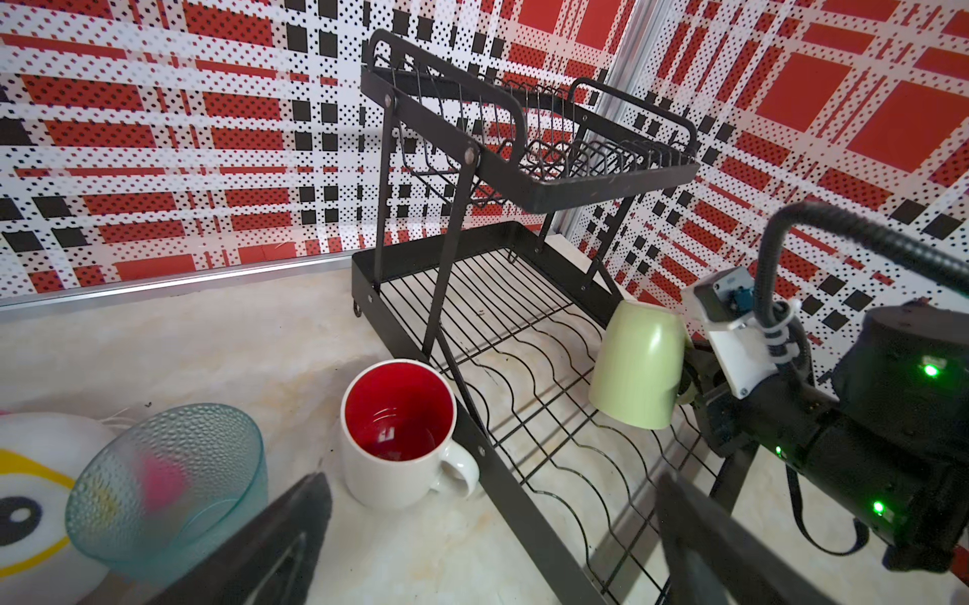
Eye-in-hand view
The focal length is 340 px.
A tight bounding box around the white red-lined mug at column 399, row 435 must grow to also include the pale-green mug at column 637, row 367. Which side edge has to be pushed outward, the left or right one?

Right

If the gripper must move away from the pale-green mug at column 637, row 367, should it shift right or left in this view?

Left

